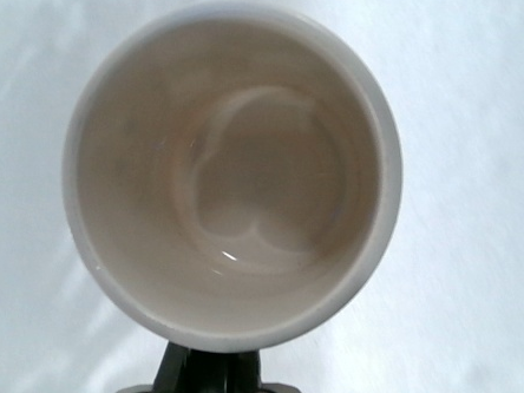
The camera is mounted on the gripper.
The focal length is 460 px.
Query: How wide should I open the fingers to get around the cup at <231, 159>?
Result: Maybe 10.3 cm.
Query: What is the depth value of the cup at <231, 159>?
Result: Looks like 20.3 cm.
